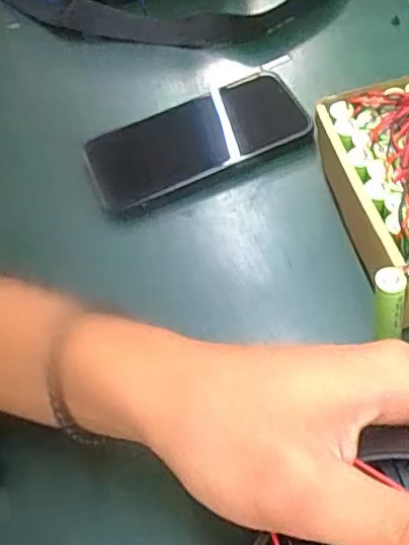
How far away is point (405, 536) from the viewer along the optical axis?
0.174m

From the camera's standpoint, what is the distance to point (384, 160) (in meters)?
0.316

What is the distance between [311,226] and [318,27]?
19.7cm

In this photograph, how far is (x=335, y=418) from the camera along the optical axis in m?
0.197

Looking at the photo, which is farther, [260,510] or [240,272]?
[240,272]

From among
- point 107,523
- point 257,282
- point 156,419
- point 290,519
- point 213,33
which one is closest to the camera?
point 290,519

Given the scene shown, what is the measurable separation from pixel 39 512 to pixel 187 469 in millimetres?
143

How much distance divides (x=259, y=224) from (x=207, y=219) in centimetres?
3.4

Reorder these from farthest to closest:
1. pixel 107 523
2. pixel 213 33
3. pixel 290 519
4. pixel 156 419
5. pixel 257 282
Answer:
pixel 213 33 > pixel 257 282 > pixel 107 523 > pixel 156 419 > pixel 290 519

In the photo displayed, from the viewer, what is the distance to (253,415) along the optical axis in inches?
7.88

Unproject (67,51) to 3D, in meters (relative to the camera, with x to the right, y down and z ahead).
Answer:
(-0.110, -0.182, 0.507)

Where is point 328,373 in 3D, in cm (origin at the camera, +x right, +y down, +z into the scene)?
(4.3, 3.4, 20.5)

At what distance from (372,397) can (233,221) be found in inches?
7.78

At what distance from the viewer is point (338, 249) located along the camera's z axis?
1.144 ft

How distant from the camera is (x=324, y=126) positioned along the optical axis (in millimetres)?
339

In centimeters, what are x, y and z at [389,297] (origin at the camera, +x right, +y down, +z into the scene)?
(8.5, 1.2, 27.2)

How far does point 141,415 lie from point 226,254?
0.168m

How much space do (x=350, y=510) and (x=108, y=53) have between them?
418 mm

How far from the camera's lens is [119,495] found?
317 mm

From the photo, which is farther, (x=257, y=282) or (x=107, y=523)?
(x=257, y=282)

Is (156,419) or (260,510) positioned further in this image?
(156,419)

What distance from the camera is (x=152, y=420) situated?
213 millimetres

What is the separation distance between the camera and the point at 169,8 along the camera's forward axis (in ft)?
1.623
